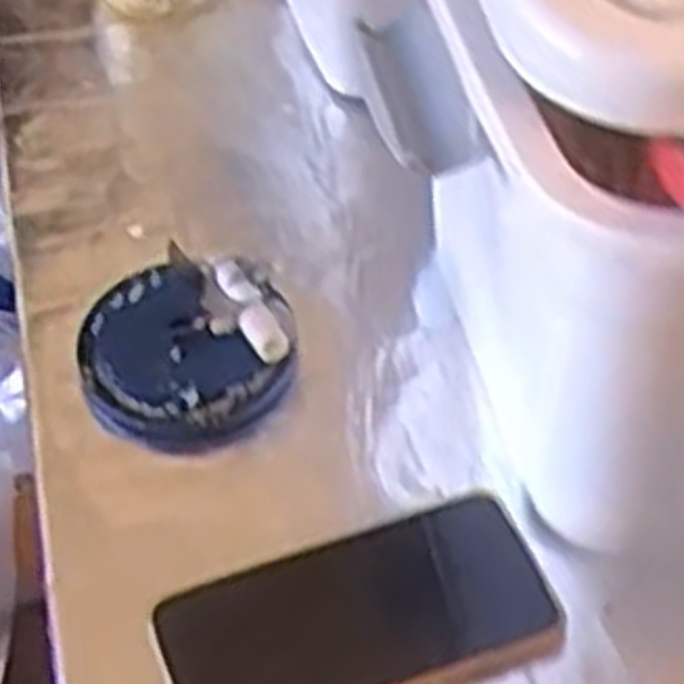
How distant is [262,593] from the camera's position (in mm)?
597

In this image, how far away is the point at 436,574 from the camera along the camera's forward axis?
2.003 ft

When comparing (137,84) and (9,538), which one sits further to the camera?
(137,84)

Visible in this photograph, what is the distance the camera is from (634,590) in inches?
23.03

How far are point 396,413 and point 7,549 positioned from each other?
191 mm

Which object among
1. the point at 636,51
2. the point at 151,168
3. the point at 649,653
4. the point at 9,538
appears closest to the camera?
the point at 636,51

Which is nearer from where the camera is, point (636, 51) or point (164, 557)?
point (636, 51)

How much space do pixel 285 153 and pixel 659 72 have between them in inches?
13.78

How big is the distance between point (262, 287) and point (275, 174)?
0.12 m

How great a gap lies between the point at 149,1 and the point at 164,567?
37.4 cm

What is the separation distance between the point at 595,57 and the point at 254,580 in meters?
0.27

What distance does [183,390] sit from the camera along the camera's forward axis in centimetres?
64.9

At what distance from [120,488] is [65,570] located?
1.68 inches

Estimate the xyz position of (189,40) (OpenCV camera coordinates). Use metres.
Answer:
(-0.091, -0.178, 0.849)

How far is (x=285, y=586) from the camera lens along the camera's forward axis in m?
0.60

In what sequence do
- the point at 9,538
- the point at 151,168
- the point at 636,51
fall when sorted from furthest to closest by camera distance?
1. the point at 151,168
2. the point at 9,538
3. the point at 636,51

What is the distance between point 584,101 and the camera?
0.44 meters

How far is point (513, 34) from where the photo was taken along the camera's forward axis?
45.2cm

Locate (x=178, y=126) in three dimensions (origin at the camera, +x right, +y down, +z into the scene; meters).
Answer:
(-0.091, -0.119, 0.793)

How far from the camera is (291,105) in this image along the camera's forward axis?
792 millimetres

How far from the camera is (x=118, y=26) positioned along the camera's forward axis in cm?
83.6

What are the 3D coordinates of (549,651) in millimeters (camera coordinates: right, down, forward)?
(83, 124, 576)

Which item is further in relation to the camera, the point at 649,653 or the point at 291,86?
the point at 291,86
